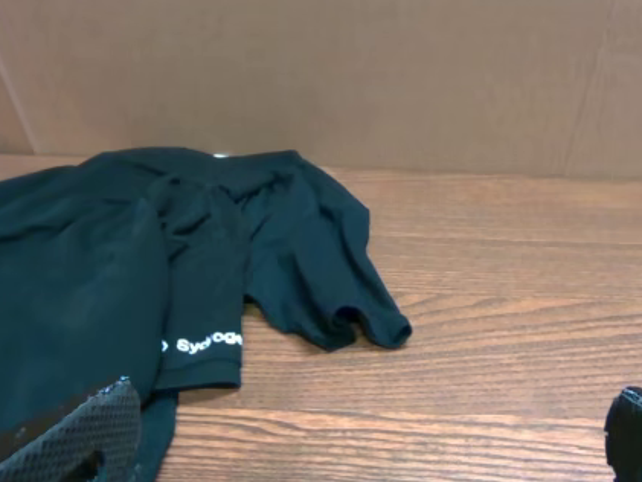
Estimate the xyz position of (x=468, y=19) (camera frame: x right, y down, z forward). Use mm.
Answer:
(156, -234, 502)

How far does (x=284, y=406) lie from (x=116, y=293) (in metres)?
0.14

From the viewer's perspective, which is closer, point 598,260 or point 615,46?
point 598,260

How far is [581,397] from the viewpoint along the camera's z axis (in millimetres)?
302

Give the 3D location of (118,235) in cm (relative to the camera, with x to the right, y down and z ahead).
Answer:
(-16.9, -0.5, 43.9)

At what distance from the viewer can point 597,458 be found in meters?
0.27

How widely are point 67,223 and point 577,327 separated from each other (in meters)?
0.45

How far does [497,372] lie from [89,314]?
264mm

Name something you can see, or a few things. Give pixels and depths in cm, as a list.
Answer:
- shirt [40,290]: 37.1 cm

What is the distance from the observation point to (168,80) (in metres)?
0.58

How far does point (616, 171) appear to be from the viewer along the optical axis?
57.8cm

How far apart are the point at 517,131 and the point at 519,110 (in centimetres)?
2.7

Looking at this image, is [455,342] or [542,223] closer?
[455,342]

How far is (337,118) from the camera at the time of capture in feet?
1.92

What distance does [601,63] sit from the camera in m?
0.51

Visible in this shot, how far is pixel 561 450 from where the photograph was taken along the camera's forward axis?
0.888 feet

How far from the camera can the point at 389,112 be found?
572 mm

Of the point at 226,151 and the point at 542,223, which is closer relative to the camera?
the point at 542,223
